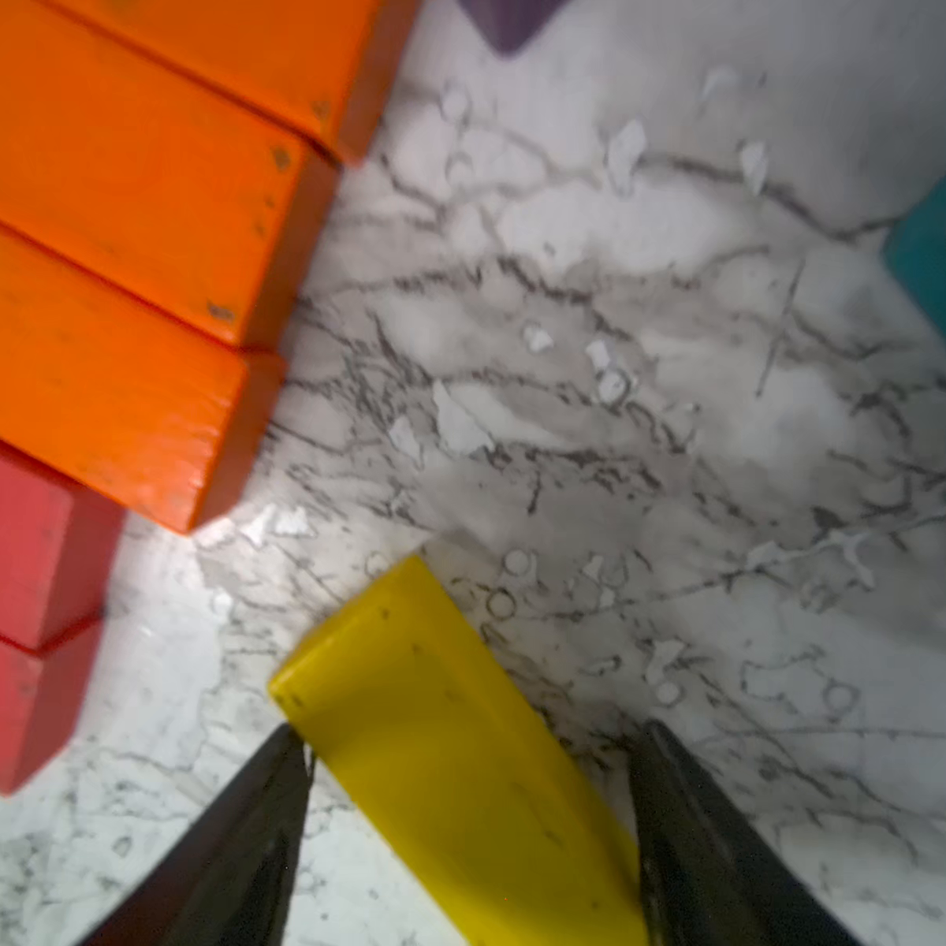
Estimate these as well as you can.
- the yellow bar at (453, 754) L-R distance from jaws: 0.004 metres to the left
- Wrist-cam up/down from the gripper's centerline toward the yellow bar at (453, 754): Up
